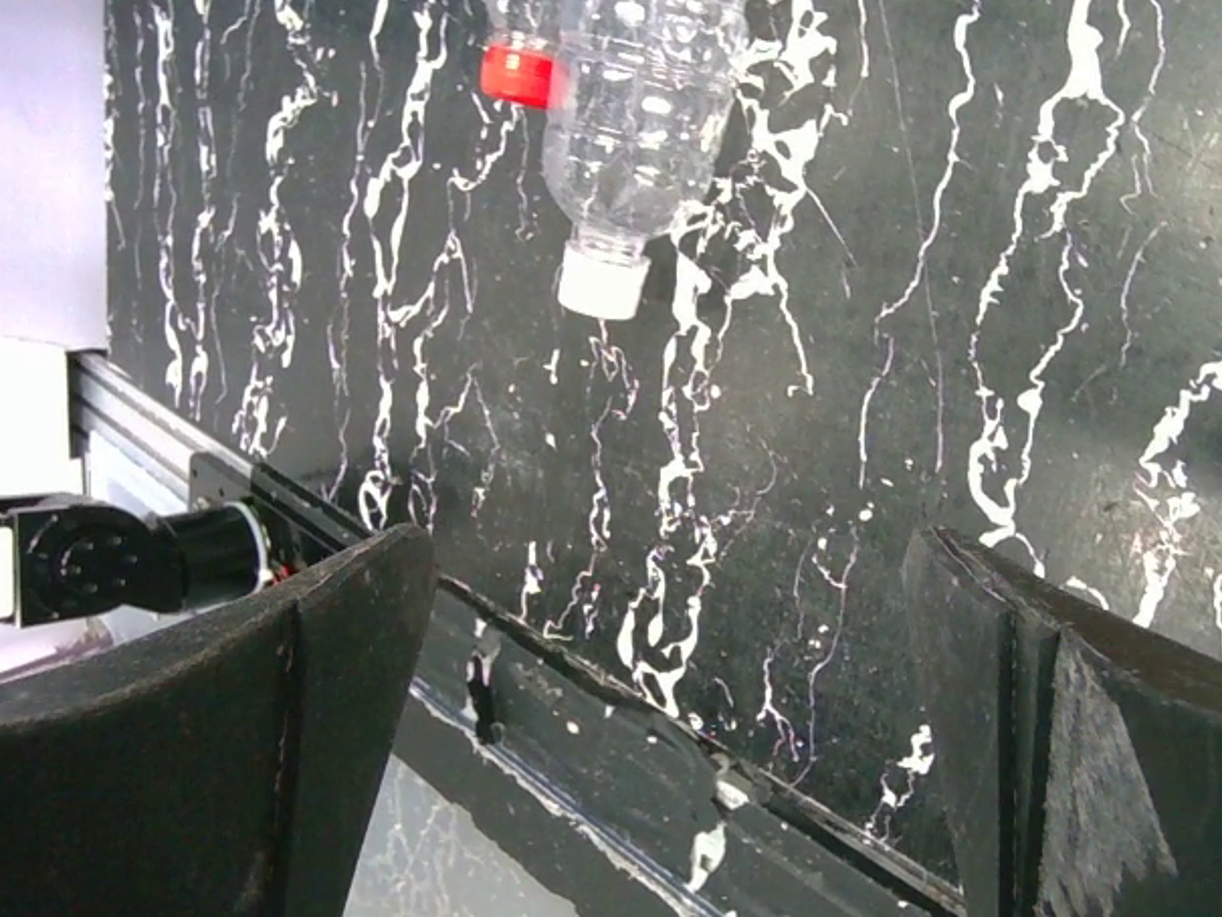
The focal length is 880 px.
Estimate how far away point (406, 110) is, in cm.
44.1
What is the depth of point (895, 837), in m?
0.323
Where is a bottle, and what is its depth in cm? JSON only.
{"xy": [651, 19], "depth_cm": 28.0}
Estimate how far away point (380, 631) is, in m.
0.127
